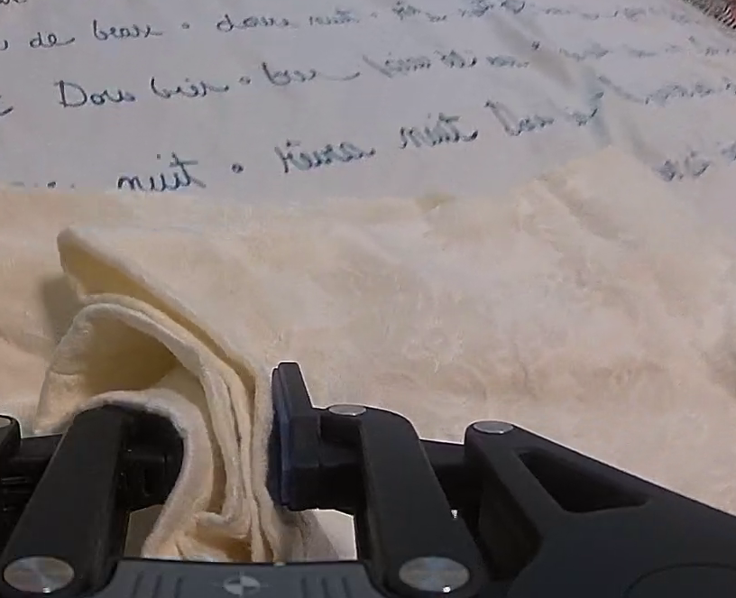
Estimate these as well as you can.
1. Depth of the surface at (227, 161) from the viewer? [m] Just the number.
0.262
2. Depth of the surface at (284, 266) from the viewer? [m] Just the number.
0.204
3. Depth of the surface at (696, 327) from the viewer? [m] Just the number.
0.252
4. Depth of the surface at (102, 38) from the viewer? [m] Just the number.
0.319
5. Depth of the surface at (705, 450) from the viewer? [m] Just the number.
0.209
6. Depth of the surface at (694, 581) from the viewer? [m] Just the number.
0.063
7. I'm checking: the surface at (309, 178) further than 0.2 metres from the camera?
yes
